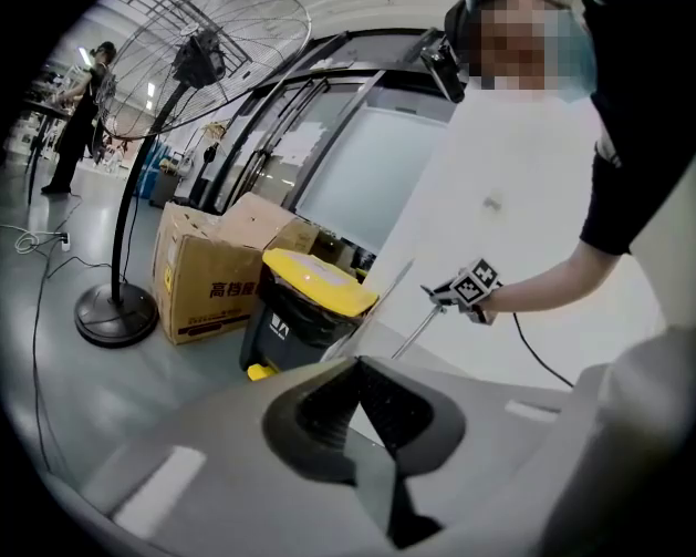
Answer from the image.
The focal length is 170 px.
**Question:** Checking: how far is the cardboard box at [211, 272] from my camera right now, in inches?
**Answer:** I'd estimate 21.3 in.

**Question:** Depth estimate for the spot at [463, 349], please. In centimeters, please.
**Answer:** I'd estimate 61.9 cm.

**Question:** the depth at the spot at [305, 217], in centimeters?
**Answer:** About 130.2 cm from the camera.

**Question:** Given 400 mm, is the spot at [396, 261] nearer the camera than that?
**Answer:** no

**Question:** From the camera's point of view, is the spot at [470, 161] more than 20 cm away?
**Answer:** yes

